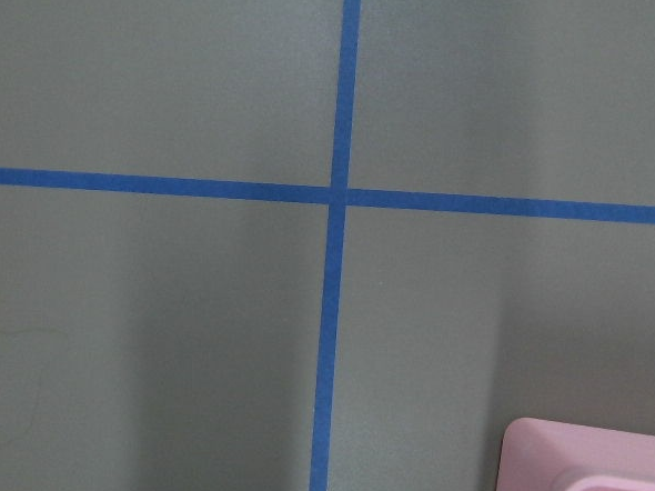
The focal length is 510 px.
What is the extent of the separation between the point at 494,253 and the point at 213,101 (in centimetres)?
18.4

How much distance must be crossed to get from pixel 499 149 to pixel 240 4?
17.2 centimetres

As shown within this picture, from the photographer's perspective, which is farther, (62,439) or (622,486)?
(62,439)

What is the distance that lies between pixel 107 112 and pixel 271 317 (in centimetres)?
15.4

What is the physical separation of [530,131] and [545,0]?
7.6 cm

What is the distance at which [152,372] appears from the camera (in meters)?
0.30

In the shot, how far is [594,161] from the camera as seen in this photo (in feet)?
0.94

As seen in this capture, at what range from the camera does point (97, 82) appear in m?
0.30

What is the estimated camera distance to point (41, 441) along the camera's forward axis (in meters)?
0.30

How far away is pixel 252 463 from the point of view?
0.30m

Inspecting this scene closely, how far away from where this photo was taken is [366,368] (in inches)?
11.58

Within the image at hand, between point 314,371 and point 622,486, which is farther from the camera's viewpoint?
point 314,371

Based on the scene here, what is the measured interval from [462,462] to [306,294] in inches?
5.11

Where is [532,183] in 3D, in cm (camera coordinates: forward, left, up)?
(29.0, -11.6, 3.5)

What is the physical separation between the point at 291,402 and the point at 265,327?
0.150 ft

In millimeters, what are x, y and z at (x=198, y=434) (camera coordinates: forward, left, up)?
(299, 75, -110)

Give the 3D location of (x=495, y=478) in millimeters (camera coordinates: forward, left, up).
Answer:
(289, -95, -132)

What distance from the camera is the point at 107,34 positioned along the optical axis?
0.30 meters

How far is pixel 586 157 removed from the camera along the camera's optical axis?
11.35 inches

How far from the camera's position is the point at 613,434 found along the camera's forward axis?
270mm

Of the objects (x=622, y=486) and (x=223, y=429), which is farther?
(x=223, y=429)
